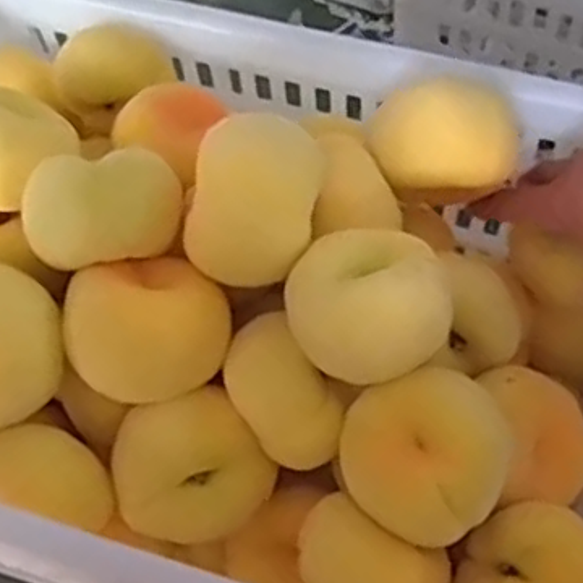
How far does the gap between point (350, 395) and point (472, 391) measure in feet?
0.19

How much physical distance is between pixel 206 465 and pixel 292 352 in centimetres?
7.3

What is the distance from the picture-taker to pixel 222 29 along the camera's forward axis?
21.04 inches

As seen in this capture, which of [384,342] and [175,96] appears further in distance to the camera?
[175,96]

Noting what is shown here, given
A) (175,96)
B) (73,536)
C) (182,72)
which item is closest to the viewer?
(73,536)

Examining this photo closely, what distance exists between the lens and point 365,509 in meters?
0.42

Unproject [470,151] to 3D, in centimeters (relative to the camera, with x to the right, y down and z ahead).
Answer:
(9.2, -7.2, 46.8)

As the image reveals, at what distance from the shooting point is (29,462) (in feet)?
1.47

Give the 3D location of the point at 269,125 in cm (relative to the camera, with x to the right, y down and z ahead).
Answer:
(-1.0, -7.9, 43.7)

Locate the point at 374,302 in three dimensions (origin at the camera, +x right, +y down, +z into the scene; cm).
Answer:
(3.7, 0.5, 39.8)

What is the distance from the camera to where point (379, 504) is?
0.42 meters

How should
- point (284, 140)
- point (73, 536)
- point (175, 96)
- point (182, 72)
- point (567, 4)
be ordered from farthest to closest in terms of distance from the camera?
point (567, 4)
point (182, 72)
point (175, 96)
point (284, 140)
point (73, 536)

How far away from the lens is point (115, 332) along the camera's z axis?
44.8 centimetres

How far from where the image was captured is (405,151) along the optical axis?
0.47 metres

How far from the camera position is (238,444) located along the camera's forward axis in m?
0.46

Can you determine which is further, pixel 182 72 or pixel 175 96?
pixel 182 72

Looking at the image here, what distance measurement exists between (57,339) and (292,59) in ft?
0.70

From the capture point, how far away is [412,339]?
402 mm

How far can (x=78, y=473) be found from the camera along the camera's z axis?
0.46 metres

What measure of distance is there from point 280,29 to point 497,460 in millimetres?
274

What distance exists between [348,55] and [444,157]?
0.10 metres

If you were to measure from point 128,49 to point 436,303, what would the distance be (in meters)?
0.24
